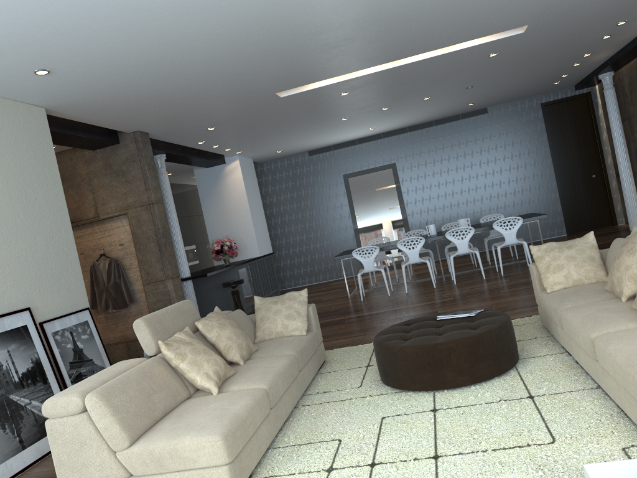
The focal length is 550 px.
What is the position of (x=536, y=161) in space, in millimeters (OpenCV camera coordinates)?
(4581, -1627, 11592)

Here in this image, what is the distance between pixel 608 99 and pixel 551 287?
7.16 meters

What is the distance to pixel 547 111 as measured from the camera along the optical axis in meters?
11.6

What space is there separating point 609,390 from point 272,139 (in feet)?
25.7

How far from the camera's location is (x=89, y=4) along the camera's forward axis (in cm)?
355

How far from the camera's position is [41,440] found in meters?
4.26

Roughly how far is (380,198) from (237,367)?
28.0ft

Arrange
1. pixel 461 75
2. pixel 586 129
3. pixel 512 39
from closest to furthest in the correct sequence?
1. pixel 512 39
2. pixel 461 75
3. pixel 586 129

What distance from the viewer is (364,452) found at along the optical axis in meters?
3.06

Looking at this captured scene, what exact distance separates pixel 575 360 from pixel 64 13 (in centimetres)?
413

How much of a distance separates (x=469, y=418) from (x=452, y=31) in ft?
13.7

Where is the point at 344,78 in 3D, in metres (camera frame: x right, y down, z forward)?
(0.33, -2.00, 6.87)

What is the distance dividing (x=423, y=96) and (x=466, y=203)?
143 inches

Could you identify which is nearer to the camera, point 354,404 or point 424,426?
point 424,426

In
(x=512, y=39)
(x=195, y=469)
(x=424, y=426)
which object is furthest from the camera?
(x=512, y=39)

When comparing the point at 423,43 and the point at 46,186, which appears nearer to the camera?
the point at 46,186

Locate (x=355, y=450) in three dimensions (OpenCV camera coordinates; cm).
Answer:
(21, 119, 309)

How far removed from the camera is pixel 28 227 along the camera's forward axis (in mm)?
4870

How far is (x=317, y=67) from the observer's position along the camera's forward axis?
6.06m

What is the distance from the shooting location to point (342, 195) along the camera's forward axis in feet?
40.8

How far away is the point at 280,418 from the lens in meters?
3.65

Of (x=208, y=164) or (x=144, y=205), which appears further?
(x=208, y=164)

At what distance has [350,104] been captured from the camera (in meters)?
8.44
